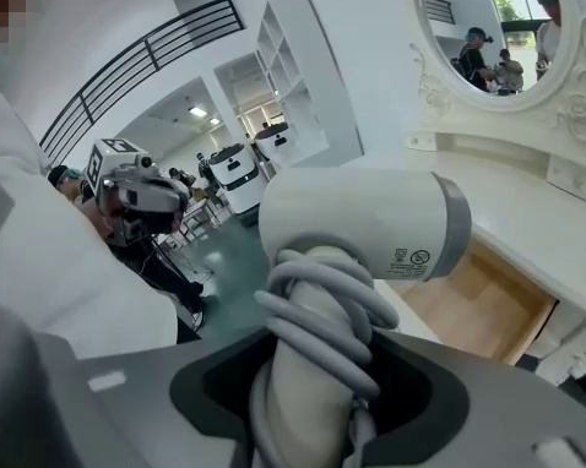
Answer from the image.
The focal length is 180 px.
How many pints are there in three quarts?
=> Six pints
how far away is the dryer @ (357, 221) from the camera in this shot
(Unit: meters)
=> roughly 0.095 m
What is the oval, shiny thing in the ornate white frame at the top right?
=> A mirror
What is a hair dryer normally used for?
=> Drying wet hair
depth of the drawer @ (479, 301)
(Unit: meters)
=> roughly 0.250 m
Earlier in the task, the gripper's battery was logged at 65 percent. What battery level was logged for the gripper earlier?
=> The gripper's battery was logged at 65 percent.
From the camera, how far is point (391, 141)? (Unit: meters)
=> roughly 0.916 m
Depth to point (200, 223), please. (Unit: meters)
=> roughly 3.813 m
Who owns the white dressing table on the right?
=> The photo can't tell us who owns the dressing table.
